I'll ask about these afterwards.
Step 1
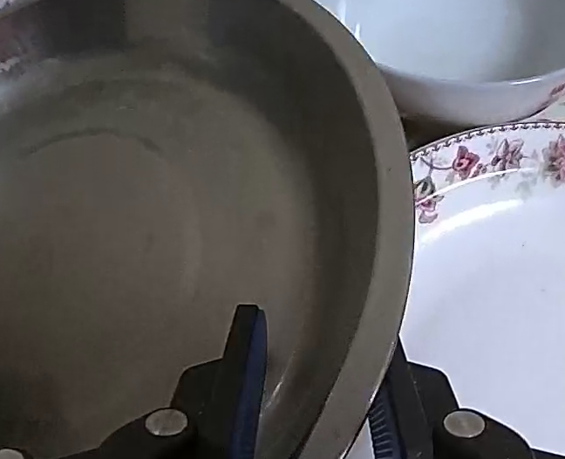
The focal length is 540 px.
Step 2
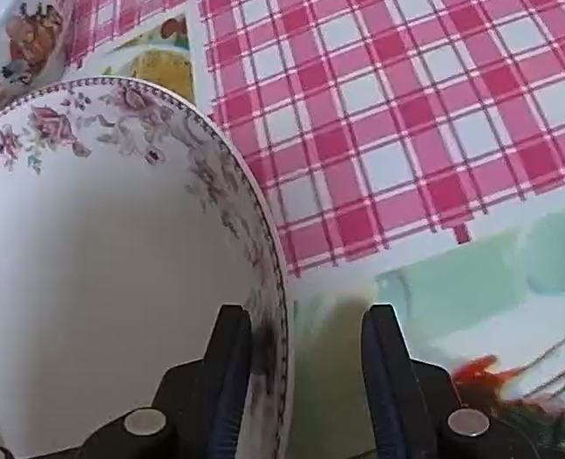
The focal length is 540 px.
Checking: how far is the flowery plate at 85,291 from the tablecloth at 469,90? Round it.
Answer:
5 in
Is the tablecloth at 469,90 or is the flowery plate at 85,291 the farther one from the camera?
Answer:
the flowery plate
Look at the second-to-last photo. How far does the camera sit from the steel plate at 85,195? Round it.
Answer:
7 in
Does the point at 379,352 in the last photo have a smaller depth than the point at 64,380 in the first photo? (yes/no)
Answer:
yes
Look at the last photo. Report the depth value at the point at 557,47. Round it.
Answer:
5 in
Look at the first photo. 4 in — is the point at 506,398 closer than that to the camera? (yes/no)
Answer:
no
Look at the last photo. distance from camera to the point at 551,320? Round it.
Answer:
4 in
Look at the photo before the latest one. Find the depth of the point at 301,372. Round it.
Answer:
5 in
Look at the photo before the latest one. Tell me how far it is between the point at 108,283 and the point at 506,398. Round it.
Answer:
5 in
